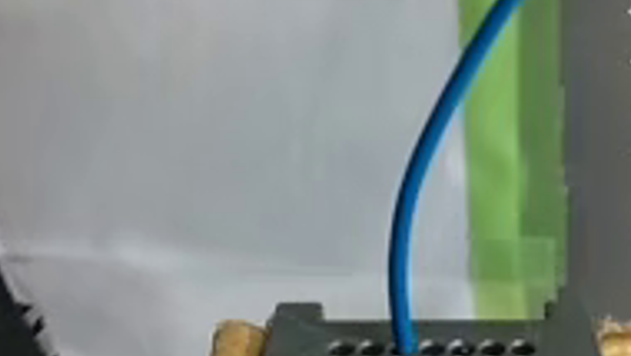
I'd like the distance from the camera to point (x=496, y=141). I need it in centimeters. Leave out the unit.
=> 41.9
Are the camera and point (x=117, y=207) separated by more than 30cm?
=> Yep.
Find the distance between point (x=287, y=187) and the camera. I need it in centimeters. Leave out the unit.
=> 47.8
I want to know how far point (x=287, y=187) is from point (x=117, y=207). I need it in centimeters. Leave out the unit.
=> 10.3
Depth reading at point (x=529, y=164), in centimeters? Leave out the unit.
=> 41.9
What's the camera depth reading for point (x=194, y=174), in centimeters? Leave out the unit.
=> 49.8
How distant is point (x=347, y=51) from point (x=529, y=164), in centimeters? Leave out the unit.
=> 9.1
